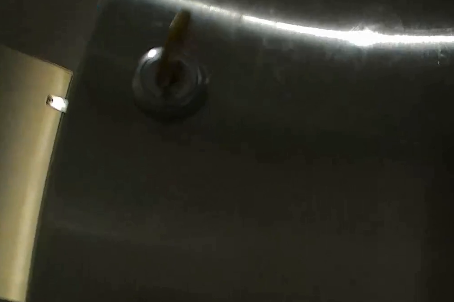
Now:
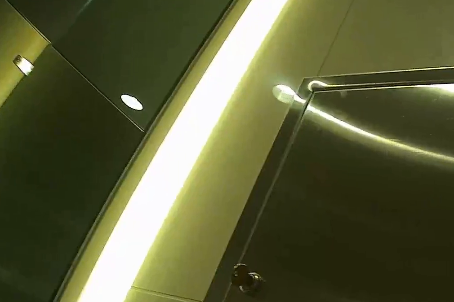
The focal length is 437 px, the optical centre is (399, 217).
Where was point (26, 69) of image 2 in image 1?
[61, 106]
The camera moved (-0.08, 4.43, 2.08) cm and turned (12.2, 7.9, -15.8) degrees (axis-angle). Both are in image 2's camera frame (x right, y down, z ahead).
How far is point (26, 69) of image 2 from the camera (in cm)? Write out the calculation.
In image 1: (61, 106)
Lens distortion: too large to triangulate
Estimated depth ≈ 93.3 cm
